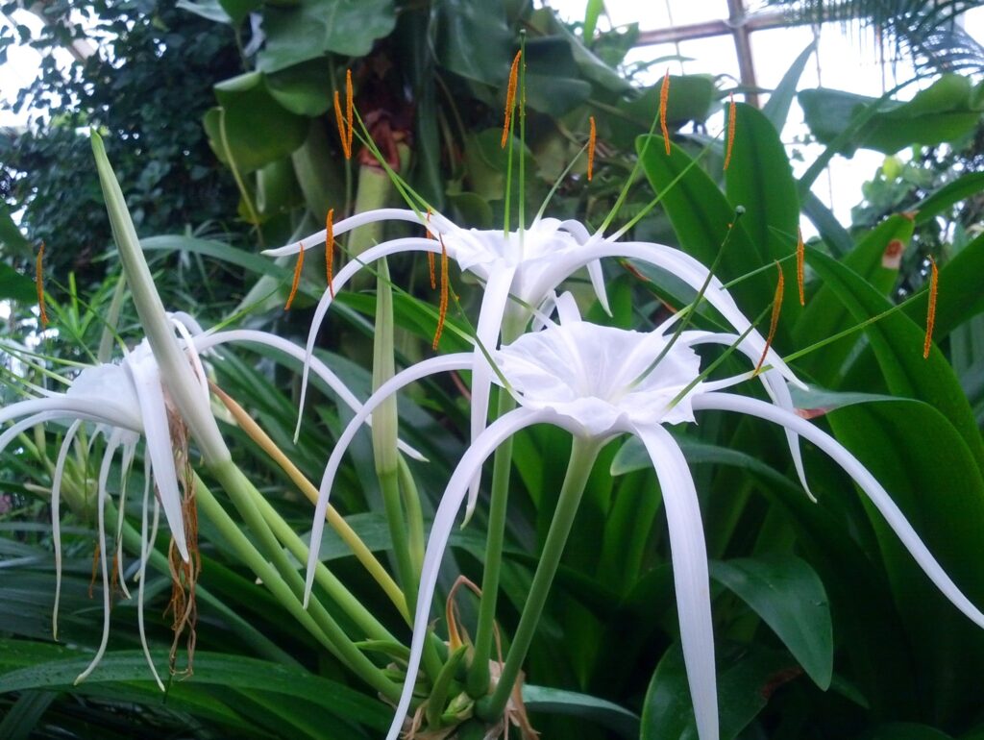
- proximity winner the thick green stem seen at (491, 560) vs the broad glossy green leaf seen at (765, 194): The thick green stem.
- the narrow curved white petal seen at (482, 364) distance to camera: 38.3 centimetres.
